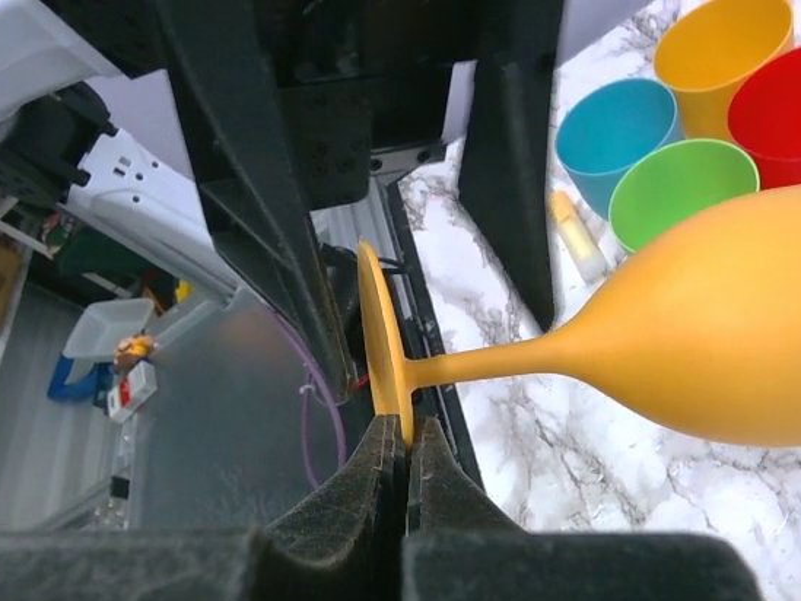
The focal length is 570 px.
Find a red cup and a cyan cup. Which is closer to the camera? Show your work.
Red cup: at (800, 115), depth ≈ 35.1 cm
Cyan cup: at (628, 117), depth ≈ 41.2 cm
Comparison: 35.1 < 41.2
Answer: red cup
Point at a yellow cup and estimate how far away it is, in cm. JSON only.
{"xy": [709, 51], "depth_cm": 40.1}
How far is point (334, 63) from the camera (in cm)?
16.8
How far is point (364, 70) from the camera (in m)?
0.17
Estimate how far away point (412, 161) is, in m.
0.22
